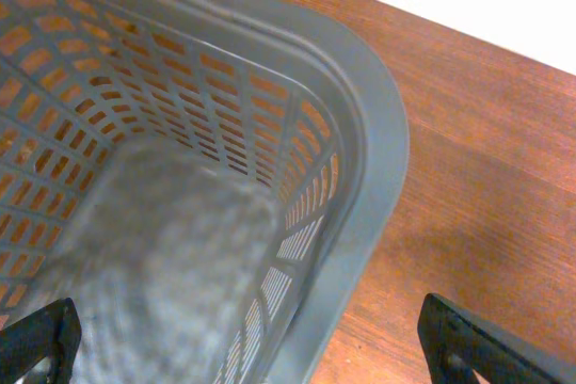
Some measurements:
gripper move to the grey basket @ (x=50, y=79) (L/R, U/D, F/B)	7.1 inches left, 1.1 inches up, 9.7 inches forward
